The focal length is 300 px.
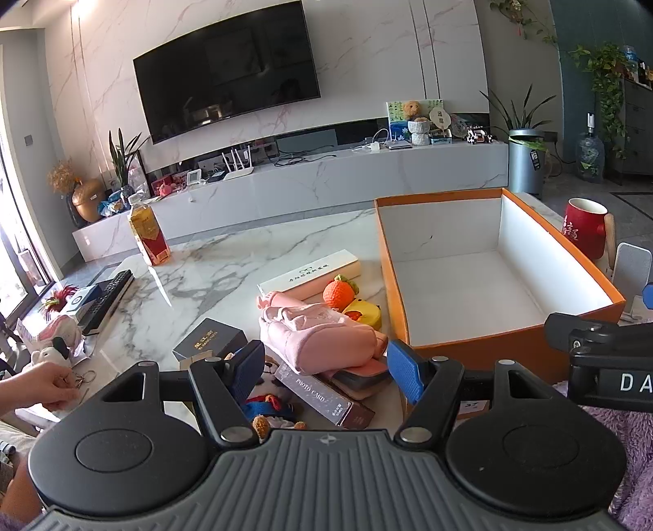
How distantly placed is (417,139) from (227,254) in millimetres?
1599

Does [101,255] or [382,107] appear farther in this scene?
[101,255]

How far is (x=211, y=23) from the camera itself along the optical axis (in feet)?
4.481

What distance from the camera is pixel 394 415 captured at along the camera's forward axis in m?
0.274

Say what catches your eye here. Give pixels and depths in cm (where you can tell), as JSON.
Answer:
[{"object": "drink bottle", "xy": [148, 235], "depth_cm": 64.0}, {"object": "dark box", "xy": [212, 341], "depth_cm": 36.1}, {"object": "long white box", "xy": [310, 272], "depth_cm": 46.8}, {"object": "orange toy", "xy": [338, 294], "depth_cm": 40.2}, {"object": "empty orange box", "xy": [474, 355], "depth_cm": 19.7}, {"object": "yellow duck toy", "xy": [363, 315]}]

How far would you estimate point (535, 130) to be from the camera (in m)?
1.368

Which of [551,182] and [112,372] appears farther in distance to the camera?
[551,182]

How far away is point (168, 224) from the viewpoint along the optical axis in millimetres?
1941

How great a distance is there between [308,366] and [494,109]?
2.270 meters

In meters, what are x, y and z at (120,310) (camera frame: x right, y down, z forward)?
(-0.434, 0.080, 0.531)

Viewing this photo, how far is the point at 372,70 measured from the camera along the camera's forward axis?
5.399 feet

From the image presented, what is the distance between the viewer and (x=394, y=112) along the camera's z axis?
5.867ft

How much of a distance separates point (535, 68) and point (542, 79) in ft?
0.349

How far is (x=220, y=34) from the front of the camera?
1399 millimetres

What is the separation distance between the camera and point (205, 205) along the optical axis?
188.6 cm

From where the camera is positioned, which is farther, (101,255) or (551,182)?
(101,255)

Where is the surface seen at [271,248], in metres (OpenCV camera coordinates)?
(-0.117, -0.049, 0.632)

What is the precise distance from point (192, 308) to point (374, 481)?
1.668ft
